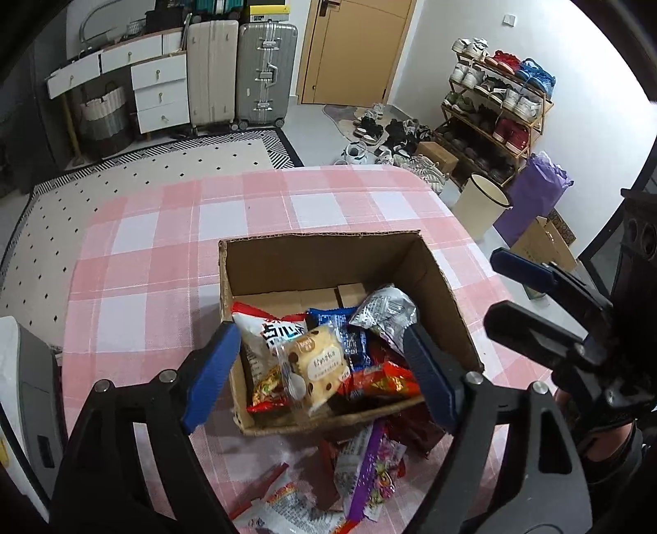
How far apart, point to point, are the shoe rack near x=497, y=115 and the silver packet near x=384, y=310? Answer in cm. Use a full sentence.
Measured point to point, the shoe rack near x=497, y=115 and the silver packet near x=384, y=310 are 231.8 cm apart.
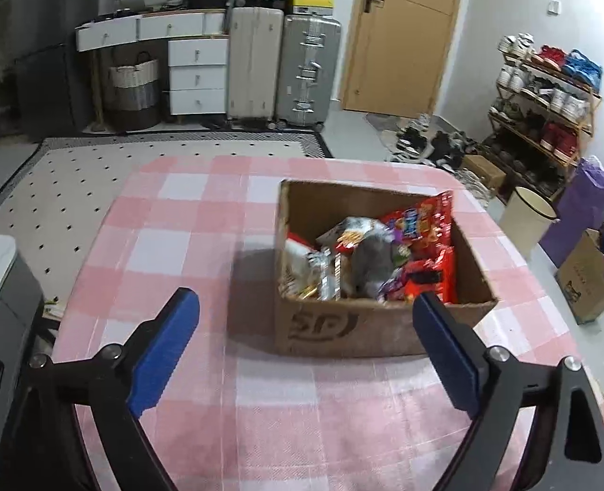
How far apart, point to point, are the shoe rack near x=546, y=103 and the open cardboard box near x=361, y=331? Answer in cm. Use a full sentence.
Measured point to point, the shoe rack near x=546, y=103 and the open cardboard box near x=361, y=331 are 227.7 cm apart.
